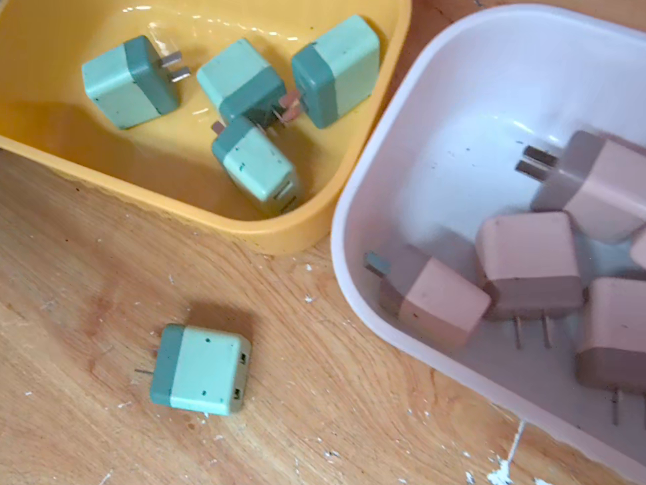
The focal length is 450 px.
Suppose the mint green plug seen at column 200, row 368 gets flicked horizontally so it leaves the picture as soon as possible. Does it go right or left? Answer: left
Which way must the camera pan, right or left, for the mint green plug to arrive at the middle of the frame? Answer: left
